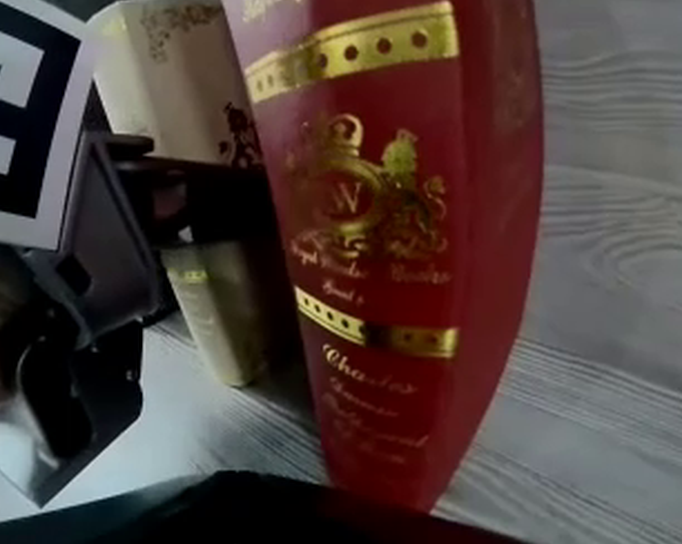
Q1. Can you tell how far the red book at pixel (375, 68) is from the camera? Measure in cm. Reply in plain English.
A1. It's 5 cm away.

Q2. Which is more close to camera, pixel (279, 386) or pixel (121, 206)? Reply in plain English.
A2. Pixel (121, 206) is in front.

Q3. In this image, which is closer: pixel (150, 295) or pixel (478, 152)? Reply in plain English.
A3. Going with pixel (478, 152).

Q4. I need to know if pixel (79, 204) is closer than 4 cm to the camera.
A4. no

